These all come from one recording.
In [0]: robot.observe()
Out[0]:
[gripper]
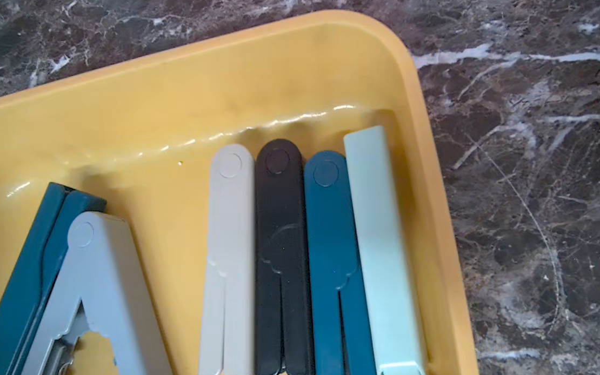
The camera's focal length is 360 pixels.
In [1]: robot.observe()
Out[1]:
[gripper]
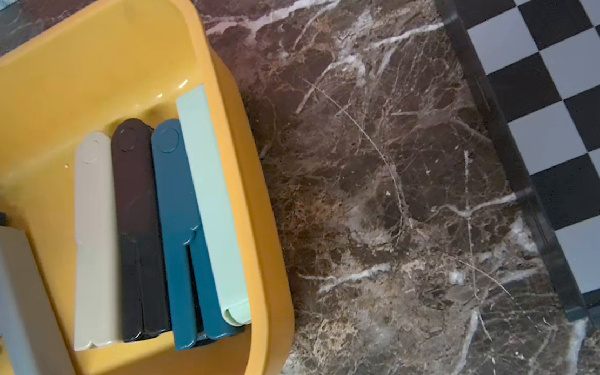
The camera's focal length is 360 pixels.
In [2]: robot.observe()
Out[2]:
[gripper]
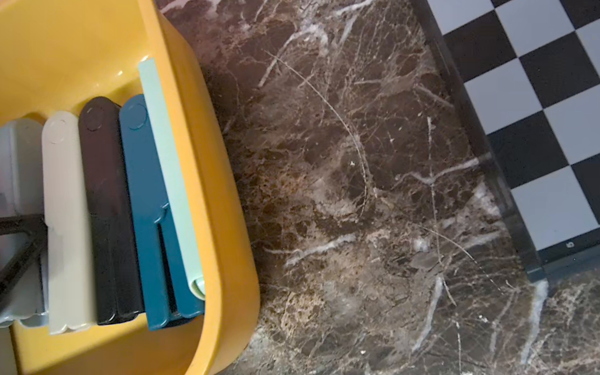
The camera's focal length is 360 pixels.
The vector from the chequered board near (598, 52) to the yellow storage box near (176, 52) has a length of 8in.
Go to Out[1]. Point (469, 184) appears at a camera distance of 8in.
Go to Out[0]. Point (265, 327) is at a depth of 9in.
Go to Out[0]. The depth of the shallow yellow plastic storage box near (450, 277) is 6in.
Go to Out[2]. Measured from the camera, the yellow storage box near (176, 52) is 8in away.
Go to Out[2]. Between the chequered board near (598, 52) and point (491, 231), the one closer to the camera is the chequered board near (598, 52).
